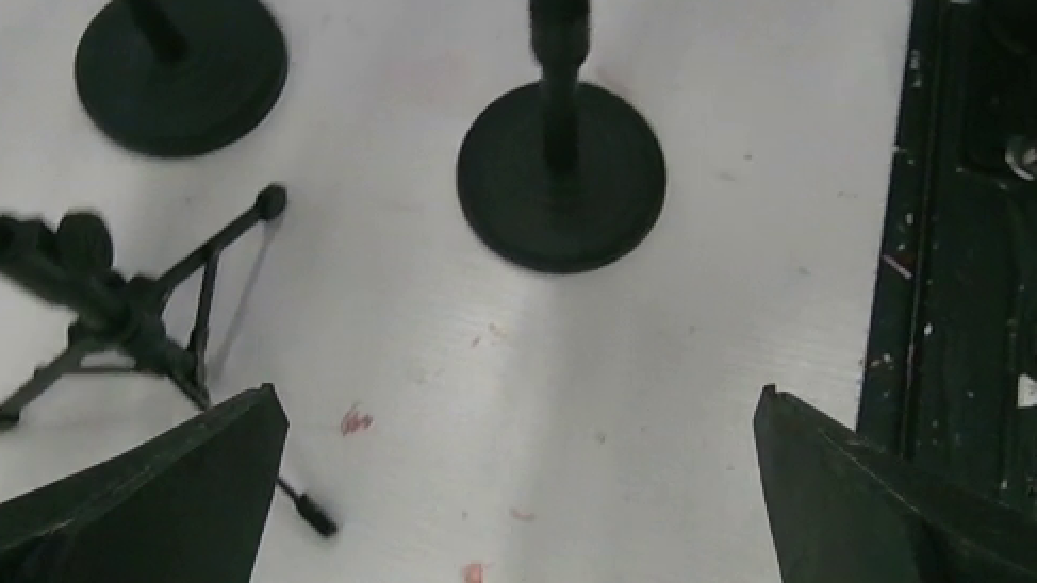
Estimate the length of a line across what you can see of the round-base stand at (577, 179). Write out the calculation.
Actual size ≈ 10.7 cm
Opposite edges: (458, 179), (665, 179)
Apparent size = 665 − 458 = 207 px
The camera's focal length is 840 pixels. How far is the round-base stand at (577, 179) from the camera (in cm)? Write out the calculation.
Depth = focal length × actual size ÷ apparent size = 840 × 10.7 ÷ 207 = 43.4 cm
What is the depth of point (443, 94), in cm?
46.4
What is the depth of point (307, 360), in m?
0.411
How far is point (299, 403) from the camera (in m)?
0.404
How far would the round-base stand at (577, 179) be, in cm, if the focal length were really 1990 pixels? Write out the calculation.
Depth = focal length × actual size ÷ apparent size = 1990 × 10.7 ÷ 207 = 102.9 cm
